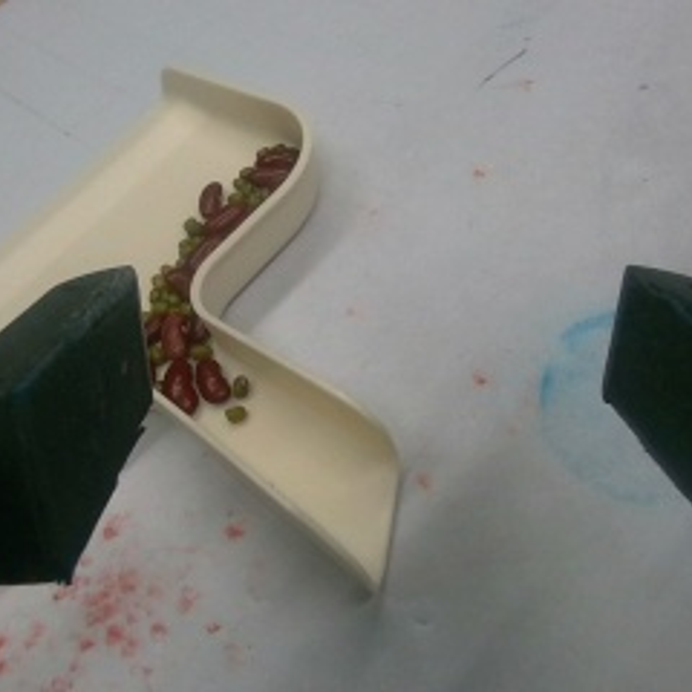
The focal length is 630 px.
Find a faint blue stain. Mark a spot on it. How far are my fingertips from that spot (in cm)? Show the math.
Where the fingertips would meet: at (403, 382), depth ~ 11.2 cm
Faint blue stain: at (589, 439), depth ~ 13.8 cm
Ahead = object depth - fingertip depth = 13.8 - 11.2 = 2.6 cm
Right of the fingertips ~ 4.4 cm
Down from the fingertips ~ 1.4 cm
Total distance = sqrt(ahead**2 + right**2 + down**2) = sqrt(2.6**2 + 4.4**2 + 1.4**2) = 5.3 cm
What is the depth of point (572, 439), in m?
0.139
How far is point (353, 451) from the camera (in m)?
0.149
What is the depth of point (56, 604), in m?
0.145
